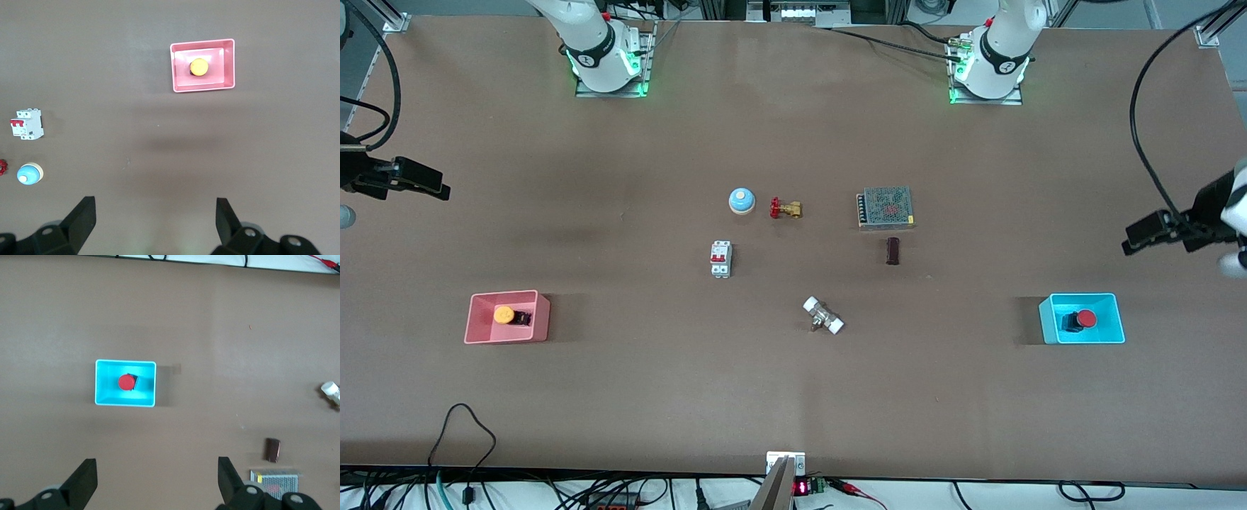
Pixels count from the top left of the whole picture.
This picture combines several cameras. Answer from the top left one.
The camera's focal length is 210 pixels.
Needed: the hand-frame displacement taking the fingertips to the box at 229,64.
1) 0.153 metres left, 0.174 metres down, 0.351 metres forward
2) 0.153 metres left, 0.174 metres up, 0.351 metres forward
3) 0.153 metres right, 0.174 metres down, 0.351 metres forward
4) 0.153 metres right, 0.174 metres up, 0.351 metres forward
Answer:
4
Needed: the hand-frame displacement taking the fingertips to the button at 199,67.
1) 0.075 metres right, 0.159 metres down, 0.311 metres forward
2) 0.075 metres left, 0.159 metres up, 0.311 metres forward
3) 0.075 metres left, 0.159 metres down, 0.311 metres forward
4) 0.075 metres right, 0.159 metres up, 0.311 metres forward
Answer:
4
